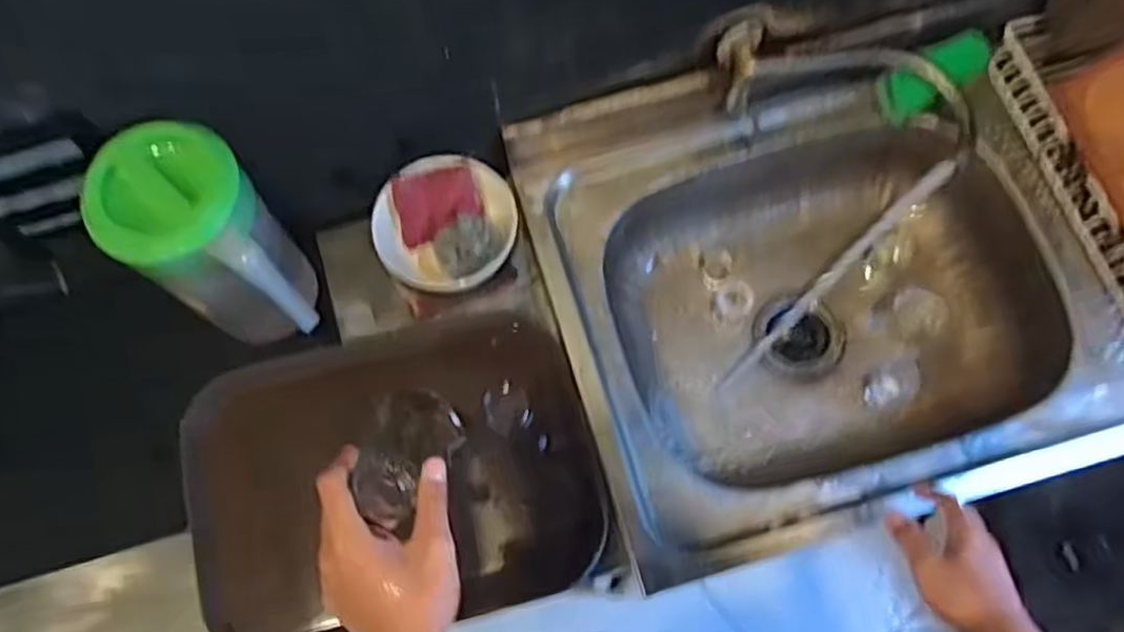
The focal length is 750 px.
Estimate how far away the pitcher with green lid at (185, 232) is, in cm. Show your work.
Edges: (88, 167), (320, 321)
Real span: about 26.3 cm
Apparent span = sqrt((320 - 88)^2 + (321 - 167)^2) = 278 px
Distance from the camera = focal length * real span / apparent span = 750 * 26.3 / 278 = 71.0 cm
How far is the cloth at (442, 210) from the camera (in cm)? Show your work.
Edges: (396, 215), (478, 191)
Real span: about 9.4 cm
Apparent span = sqrt((478 - 396)^2 + (215 - 191)^2) = 85 px
Distance from the camera = focal length * real span / apparent span = 750 * 9.4 / 85 = 82.9 cm
